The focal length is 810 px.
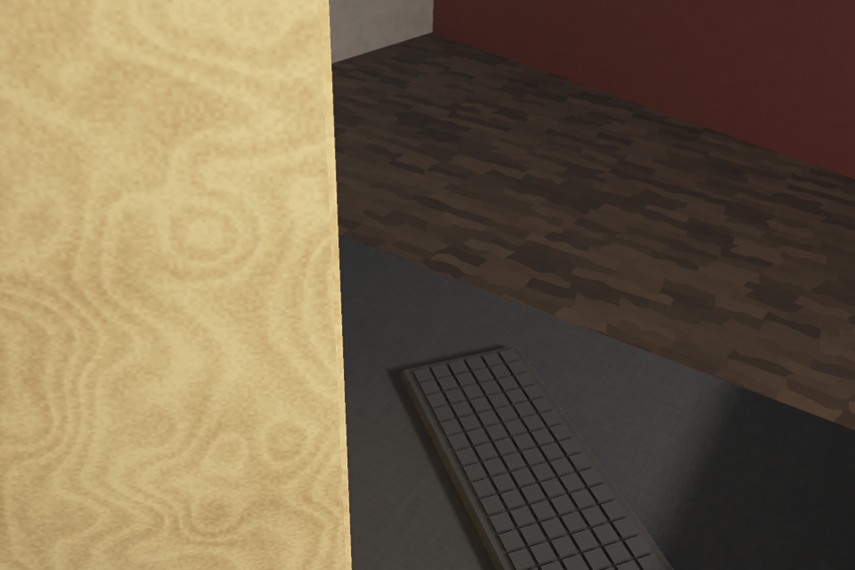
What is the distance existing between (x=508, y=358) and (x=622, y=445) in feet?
0.477

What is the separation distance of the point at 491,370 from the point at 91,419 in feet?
1.630

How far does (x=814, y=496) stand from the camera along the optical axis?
723 millimetres

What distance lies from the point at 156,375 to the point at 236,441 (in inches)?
2.27

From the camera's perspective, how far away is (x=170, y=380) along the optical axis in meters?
0.376

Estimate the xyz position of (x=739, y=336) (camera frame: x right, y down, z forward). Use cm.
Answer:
(93.4, 15.3, 242.4)

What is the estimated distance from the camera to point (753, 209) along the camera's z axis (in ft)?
9.997

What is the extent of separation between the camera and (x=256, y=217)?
335mm

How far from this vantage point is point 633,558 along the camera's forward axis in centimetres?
64.8

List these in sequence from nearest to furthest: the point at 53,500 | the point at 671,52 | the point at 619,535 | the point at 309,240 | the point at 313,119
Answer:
the point at 313,119, the point at 309,240, the point at 53,500, the point at 619,535, the point at 671,52

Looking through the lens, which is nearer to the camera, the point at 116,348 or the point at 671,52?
the point at 116,348

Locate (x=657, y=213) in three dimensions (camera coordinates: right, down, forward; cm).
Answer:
(85.3, -26.6, 300.4)

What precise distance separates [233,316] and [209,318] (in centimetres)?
1.0

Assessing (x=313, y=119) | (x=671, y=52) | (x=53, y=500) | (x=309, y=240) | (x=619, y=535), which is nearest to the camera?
(x=313, y=119)

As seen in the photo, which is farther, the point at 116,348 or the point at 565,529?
the point at 565,529

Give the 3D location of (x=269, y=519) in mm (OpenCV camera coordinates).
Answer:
(-87, 129, 445)

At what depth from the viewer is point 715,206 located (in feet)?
10.041

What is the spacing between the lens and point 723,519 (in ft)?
2.294

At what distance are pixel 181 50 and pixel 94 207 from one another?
7.4 cm

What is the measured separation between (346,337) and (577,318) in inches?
66.14

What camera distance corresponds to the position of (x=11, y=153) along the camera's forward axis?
0.300 metres

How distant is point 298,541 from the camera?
461 millimetres

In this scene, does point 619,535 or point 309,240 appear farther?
point 619,535
